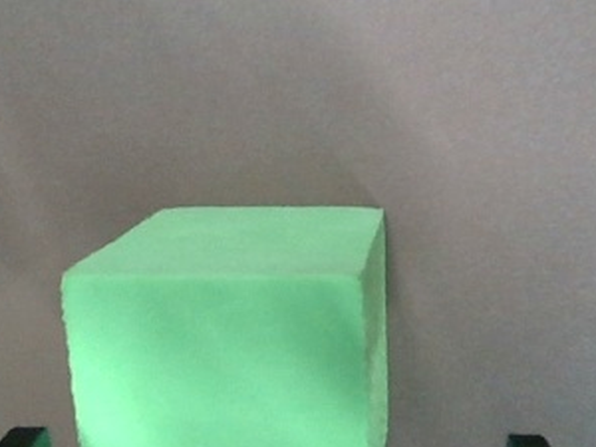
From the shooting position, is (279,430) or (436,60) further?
(436,60)

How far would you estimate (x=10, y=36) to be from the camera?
0.200 meters

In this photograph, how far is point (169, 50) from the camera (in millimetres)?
196

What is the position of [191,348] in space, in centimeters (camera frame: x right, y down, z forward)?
(-2.0, 2.3, 14.6)

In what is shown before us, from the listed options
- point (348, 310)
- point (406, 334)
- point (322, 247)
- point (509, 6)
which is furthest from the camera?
point (406, 334)

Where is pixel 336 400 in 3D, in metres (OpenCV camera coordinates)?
(0.007, 0.032, 0.143)

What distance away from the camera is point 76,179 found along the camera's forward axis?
0.681 feet

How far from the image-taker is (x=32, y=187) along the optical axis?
0.687ft

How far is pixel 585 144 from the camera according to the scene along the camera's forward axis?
0.190 meters

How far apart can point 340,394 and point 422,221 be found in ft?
0.228

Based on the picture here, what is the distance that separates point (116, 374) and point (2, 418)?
0.097m

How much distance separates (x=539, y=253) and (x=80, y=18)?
5.23 inches

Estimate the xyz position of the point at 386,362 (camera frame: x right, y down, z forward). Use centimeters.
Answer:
(2.4, 3.7, 20.8)

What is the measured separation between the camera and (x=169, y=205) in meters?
0.206

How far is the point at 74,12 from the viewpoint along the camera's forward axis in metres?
0.197

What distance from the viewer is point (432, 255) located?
0.201 metres

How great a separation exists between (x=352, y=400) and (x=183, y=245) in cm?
5.0

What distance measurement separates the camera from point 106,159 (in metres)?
0.205

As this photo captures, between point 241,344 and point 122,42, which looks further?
point 122,42

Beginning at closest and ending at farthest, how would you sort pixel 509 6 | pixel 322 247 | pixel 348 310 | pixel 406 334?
pixel 348 310, pixel 322 247, pixel 509 6, pixel 406 334

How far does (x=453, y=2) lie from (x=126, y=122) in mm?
89
